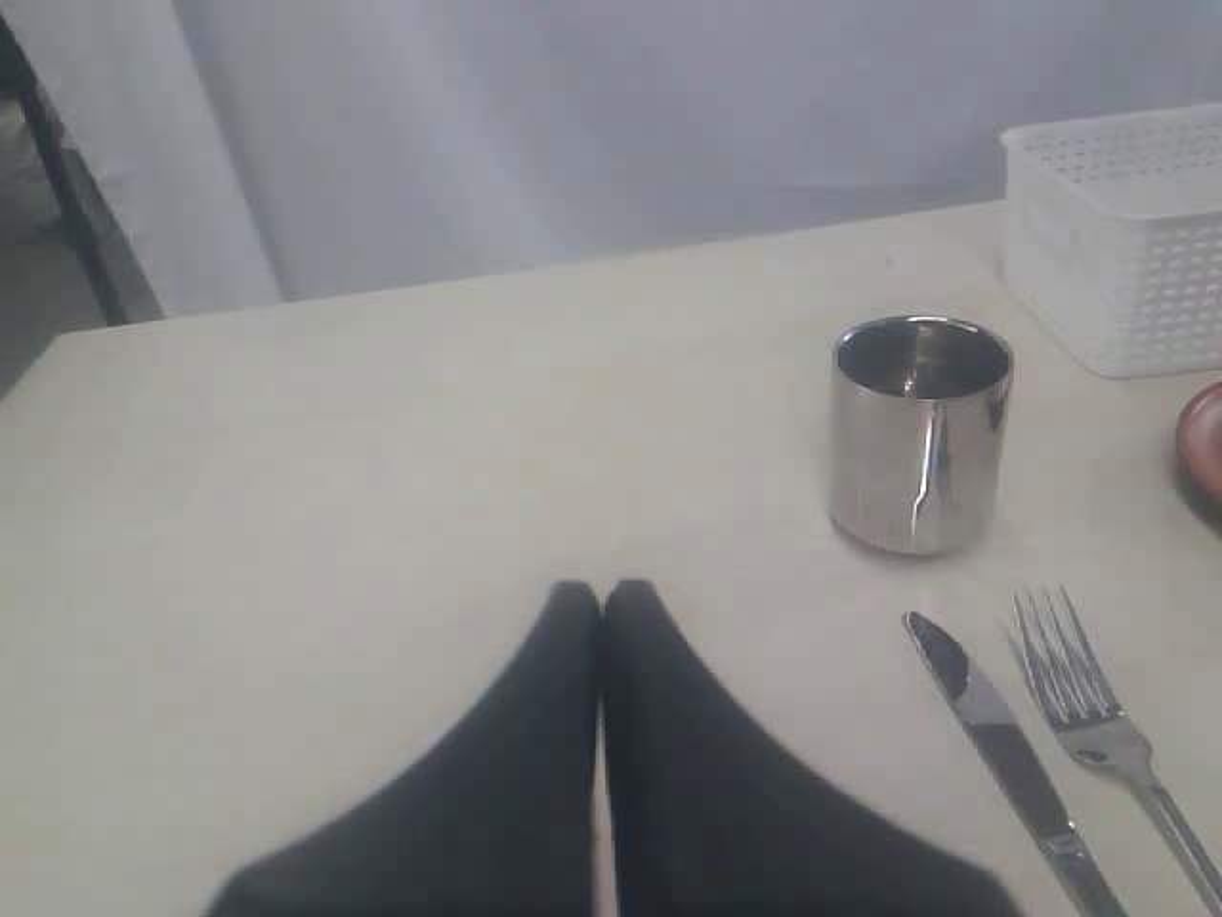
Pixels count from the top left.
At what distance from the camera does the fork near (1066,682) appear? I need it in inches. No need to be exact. 12
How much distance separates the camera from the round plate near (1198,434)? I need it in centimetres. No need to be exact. 38
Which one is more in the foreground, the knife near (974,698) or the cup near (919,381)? knife
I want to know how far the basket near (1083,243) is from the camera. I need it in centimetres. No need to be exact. 45
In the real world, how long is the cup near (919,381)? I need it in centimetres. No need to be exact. 9
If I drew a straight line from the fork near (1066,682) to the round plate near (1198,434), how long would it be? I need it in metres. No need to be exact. 0.14
